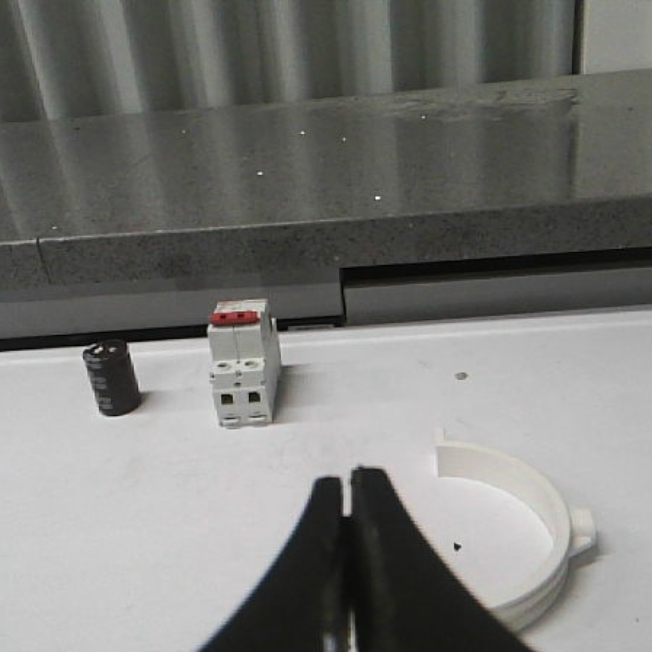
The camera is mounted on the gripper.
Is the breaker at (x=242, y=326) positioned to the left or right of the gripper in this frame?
left
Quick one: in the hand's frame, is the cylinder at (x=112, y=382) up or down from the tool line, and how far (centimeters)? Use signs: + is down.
+13.3
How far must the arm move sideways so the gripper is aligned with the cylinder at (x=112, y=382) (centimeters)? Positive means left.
+16.3
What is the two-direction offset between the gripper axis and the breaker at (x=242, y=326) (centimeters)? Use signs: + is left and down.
+7.1, +8.8
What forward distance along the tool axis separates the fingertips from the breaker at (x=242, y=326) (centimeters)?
33.5
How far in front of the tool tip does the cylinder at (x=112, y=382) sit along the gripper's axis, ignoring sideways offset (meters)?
0.350
